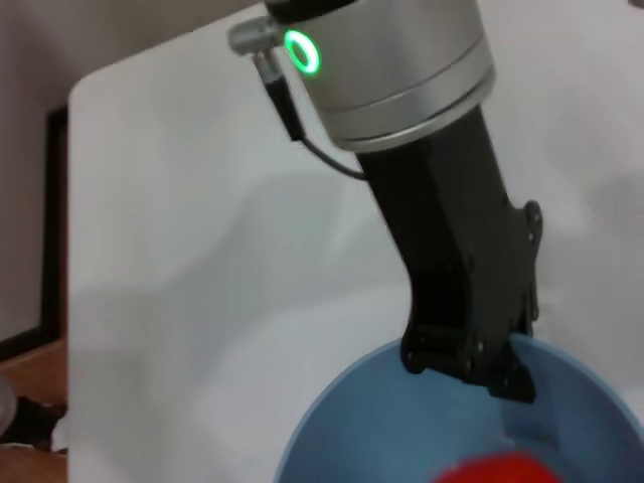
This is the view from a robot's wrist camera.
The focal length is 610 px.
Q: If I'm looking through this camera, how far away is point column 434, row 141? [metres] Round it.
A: Roughly 0.21 m.
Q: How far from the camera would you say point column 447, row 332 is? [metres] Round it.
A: Close to 0.25 m.
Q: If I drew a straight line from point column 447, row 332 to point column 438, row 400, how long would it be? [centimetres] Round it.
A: I'd say 8 cm.
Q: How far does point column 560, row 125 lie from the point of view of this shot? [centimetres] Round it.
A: Point column 560, row 125 sits about 42 cm away.
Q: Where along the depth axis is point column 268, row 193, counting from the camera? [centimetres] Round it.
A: Around 46 cm.
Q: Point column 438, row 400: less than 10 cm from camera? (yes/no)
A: No
